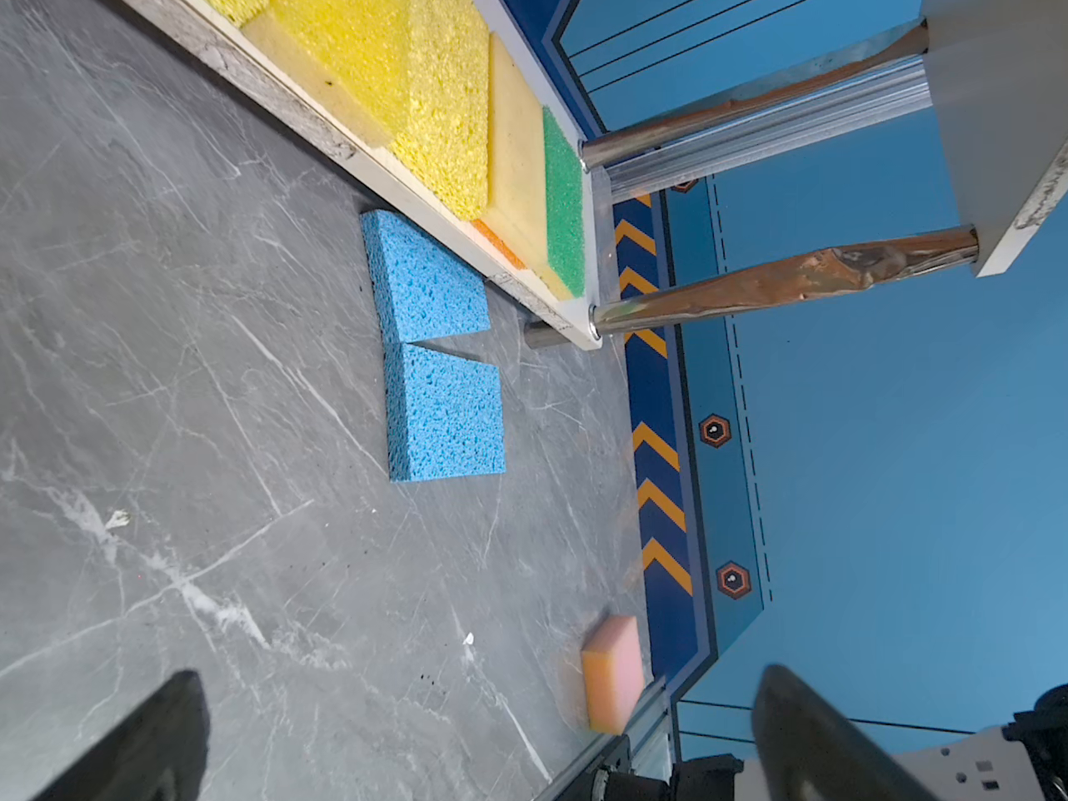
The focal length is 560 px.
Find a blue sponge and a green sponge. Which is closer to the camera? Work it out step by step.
Blue sponge: at (445, 392), depth ≈ 36.5 cm
Green sponge: at (566, 242), depth ≈ 40.3 cm
Comparison: 36.5 < 40.3
Closer to the camera: blue sponge
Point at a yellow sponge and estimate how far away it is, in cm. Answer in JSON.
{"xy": [439, 142], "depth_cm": 26.9}
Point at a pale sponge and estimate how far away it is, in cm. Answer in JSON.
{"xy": [611, 655], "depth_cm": 54.3}
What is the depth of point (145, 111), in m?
0.227
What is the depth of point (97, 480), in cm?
19.5
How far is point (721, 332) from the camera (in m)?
0.850
